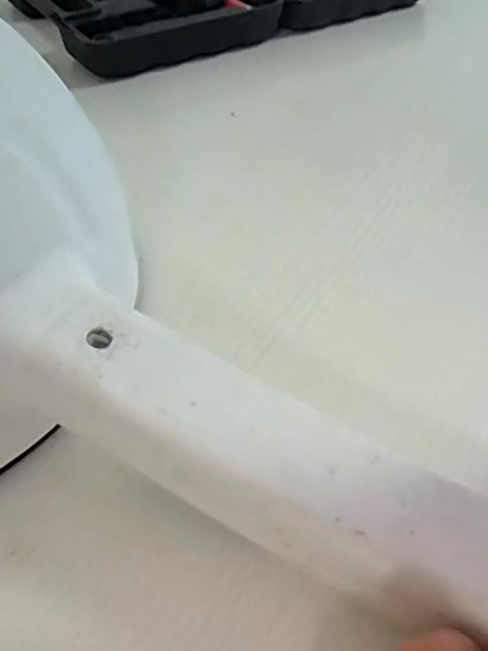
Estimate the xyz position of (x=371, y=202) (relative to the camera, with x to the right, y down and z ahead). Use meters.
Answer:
(0.074, -0.071, 0.352)

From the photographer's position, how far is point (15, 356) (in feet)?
0.617

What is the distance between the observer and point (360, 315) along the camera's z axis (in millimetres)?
281

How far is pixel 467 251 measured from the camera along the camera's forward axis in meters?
0.325

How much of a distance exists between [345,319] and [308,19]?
0.351m

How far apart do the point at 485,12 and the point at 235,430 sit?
2.328 ft

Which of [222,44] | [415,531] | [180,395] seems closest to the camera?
[415,531]

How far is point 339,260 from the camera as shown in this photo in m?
0.309

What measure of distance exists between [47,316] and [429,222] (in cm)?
22.8

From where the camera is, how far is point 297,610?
0.599 feet

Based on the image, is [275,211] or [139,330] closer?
[139,330]

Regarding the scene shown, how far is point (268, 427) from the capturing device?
18.7 cm

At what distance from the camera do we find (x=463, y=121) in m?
0.837

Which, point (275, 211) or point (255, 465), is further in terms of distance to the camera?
point (275, 211)

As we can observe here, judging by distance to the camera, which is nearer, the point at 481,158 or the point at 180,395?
the point at 180,395

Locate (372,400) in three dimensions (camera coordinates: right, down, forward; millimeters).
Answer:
(52, 30, 243)

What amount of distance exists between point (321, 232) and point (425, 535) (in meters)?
0.192

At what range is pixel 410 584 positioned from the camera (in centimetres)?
16.1

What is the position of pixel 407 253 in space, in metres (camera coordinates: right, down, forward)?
(0.086, -0.038, 0.318)

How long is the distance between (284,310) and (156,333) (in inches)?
3.70

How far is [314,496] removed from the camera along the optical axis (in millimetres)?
172

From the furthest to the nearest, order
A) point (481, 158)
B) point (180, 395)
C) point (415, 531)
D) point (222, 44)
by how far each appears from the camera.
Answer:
point (481, 158) > point (222, 44) > point (180, 395) > point (415, 531)

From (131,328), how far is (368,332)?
118 mm
